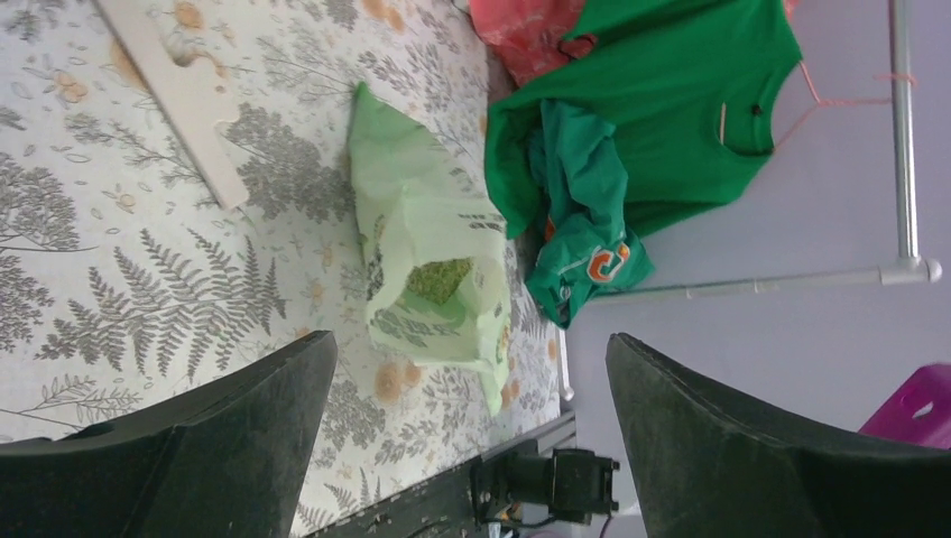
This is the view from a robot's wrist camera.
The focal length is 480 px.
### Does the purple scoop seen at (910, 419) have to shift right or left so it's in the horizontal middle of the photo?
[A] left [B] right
A

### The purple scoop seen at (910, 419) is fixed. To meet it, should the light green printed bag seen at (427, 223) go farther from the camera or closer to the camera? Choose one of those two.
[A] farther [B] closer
B

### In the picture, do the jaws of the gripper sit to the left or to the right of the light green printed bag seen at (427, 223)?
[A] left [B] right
B

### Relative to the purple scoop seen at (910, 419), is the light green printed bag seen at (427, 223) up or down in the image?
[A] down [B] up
B

